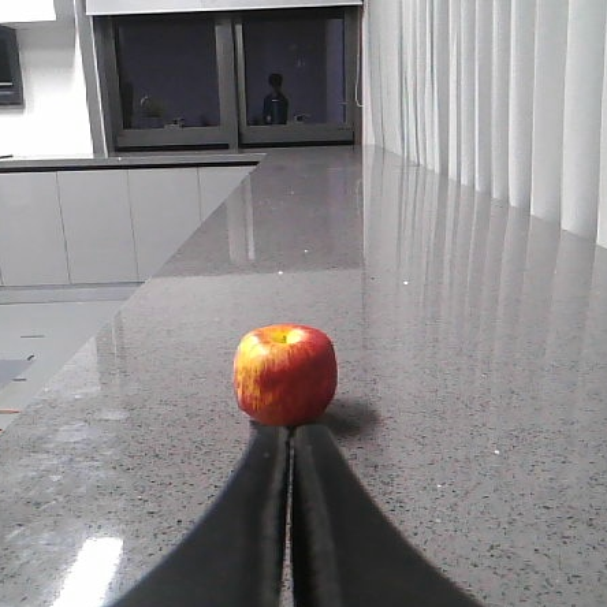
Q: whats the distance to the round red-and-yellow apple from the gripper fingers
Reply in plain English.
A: The distance separating the round red-and-yellow apple from the fingertips is 31.3 cm.
